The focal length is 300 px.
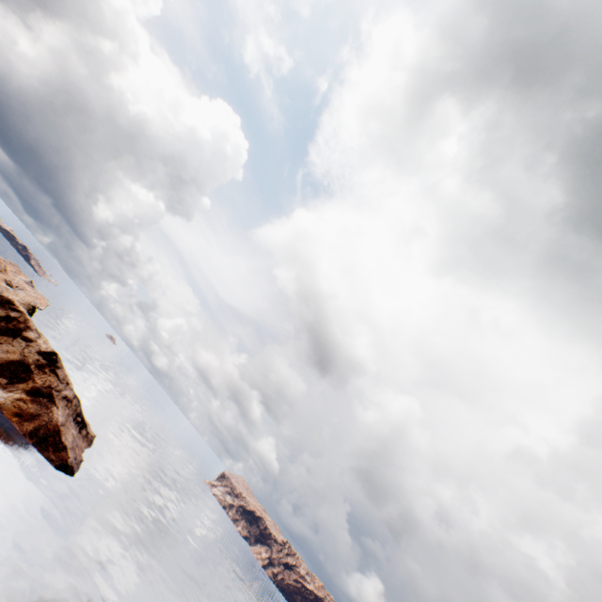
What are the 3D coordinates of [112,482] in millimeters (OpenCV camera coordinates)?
(-41118, 39478, 65625)

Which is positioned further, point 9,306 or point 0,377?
point 9,306

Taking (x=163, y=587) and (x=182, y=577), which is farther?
(x=182, y=577)

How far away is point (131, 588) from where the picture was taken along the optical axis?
4531 centimetres

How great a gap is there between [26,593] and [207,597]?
2022 inches

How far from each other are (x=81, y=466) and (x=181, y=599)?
3104cm

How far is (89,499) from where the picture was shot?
173 feet

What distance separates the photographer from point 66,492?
48094 millimetres

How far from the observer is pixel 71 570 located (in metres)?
37.6

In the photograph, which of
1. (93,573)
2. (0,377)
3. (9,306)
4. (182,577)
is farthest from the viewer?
(182,577)

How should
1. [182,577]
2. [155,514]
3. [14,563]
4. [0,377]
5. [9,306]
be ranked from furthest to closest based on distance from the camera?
[155,514], [182,577], [9,306], [0,377], [14,563]

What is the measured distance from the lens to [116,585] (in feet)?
140

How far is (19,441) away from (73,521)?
49.1ft

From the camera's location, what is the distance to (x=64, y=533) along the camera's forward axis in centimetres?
4097

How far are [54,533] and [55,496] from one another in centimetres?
747

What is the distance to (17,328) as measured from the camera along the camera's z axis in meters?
54.4

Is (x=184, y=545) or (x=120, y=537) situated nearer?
(x=120, y=537)

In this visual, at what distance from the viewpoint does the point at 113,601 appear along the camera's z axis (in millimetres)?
40031

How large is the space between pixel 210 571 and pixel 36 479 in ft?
194

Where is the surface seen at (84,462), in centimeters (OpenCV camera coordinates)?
(-4369, 3251, 6066)

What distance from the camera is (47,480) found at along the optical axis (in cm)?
4609

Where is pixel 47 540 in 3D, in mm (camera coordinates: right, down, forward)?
(-31608, 29849, 37531)

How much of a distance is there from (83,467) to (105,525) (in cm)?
1335
